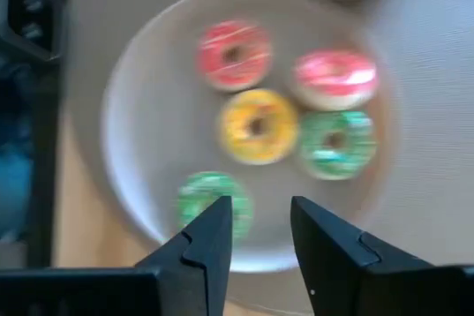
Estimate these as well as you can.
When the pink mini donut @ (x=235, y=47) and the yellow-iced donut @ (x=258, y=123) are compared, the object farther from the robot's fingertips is the pink mini donut.
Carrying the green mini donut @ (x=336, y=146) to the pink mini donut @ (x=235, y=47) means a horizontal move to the left in the frame.
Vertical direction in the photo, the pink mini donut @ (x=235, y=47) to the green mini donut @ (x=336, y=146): down.
